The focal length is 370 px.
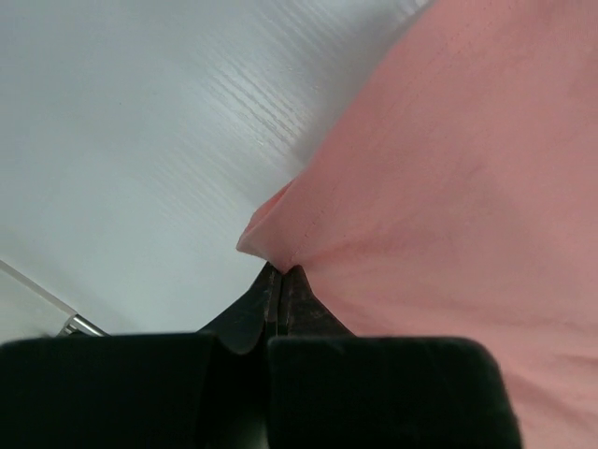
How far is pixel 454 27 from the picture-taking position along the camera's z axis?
145 millimetres

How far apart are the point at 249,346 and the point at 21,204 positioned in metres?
0.24

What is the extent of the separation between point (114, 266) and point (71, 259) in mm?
32

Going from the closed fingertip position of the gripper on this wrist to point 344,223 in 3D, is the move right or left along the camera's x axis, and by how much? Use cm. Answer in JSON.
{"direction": "right", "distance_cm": 2.7}

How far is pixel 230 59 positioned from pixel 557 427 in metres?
0.30

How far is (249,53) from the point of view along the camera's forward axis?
6.64 inches

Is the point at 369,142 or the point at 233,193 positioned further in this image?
the point at 233,193

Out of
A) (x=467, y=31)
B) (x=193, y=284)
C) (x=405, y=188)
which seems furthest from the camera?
(x=193, y=284)

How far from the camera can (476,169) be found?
167mm

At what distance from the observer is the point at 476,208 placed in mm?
176

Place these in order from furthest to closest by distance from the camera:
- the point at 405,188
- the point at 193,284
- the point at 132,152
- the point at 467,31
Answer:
the point at 193,284
the point at 132,152
the point at 405,188
the point at 467,31

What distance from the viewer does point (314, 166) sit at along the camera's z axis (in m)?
0.17

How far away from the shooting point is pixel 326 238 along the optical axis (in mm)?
182

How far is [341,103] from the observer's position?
173 mm

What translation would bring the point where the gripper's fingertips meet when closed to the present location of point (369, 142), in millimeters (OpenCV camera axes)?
(37, -56, 18)

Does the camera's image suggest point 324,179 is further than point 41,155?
No

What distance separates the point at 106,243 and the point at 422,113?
20.7 cm

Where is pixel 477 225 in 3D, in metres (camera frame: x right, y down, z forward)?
(0.087, -0.002, 0.180)

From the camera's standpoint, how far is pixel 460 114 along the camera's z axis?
158 mm

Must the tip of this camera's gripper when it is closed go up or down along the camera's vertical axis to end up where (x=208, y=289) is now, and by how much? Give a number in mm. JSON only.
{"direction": "down", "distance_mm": 24}

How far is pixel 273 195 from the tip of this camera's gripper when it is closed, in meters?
0.06

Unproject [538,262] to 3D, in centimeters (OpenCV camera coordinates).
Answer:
(12.1, 1.7, 18.5)

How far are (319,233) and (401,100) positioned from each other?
71 millimetres

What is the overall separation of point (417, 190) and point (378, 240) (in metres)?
0.03

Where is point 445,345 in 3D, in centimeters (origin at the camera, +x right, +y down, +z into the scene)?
(1.3, 1.1, 3.4)

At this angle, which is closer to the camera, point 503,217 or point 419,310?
point 503,217

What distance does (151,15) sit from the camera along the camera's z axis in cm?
16.7
